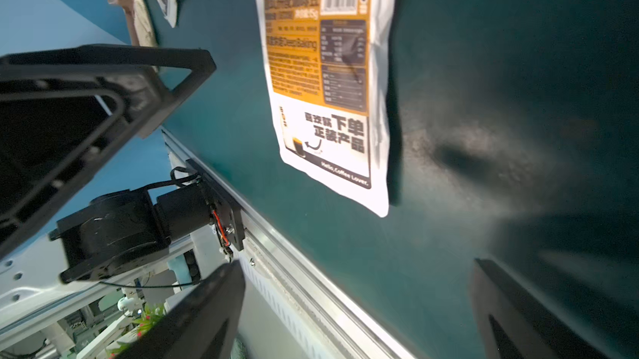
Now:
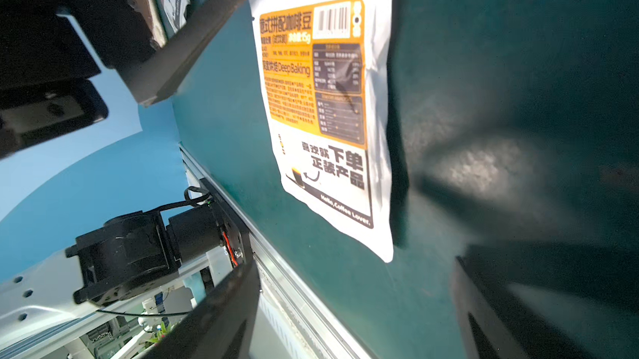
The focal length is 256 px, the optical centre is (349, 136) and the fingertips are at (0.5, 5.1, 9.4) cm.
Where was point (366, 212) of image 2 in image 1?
[365, 173]
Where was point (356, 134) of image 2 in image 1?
[358, 102]
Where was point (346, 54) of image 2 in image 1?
[353, 29]
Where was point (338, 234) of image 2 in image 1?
[337, 197]
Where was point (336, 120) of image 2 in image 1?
[341, 90]
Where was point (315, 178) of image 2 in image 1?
[317, 146]
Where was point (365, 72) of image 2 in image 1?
[370, 46]
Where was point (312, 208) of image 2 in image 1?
[311, 175]
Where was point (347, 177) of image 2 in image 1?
[348, 142]
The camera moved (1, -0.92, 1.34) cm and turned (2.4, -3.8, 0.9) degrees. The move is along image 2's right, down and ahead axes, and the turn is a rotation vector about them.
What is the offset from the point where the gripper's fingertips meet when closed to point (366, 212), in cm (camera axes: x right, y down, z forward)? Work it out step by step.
In image 1: (365, 173)
Lens distortion: small, but non-square pixels can throw off triangulation
Depth by eye: about 12.5 cm
Right of the camera: about 0.8 cm
Down from the camera: about 3.4 cm
Offset = (right, down, depth) - fingertips = (0.8, 3.4, 12.5) - (0.5, 5.1, 9.4) = (0.3, -1.7, 3.1) cm
Between the fingers? no
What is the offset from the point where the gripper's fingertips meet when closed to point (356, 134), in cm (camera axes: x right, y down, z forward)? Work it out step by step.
In image 1: (358, 102)
Lens distortion: small, but non-square pixels can throw off triangulation
Depth by eye: about 11.7 cm
Right of the camera = (x - centre x) * depth / focal length = (356 - 349) * 11.7 / 256 = 0.3 cm
Down from the camera = (y - centre y) * depth / focal length = (134 - 136) * 11.7 / 256 = -0.1 cm
Offset = (right, down, depth) - fingertips = (0.3, -0.1, 11.7) - (0.5, 5.1, 9.4) = (-0.2, -5.2, 2.3) cm
Between the fingers? no
